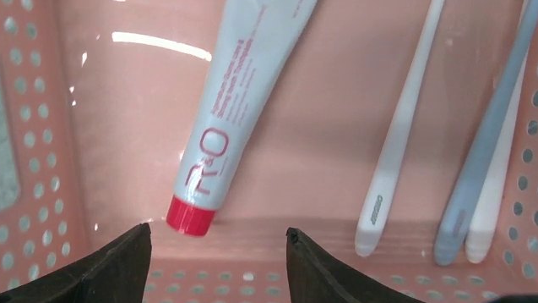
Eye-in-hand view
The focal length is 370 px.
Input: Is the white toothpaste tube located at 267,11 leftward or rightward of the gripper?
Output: Right
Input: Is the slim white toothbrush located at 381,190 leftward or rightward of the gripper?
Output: Right
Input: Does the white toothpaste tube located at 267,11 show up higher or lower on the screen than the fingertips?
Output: Higher
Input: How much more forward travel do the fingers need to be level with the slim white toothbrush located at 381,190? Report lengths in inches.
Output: 2.3 in
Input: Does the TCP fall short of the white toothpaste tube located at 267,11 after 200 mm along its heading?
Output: No
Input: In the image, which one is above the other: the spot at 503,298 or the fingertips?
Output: The fingertips
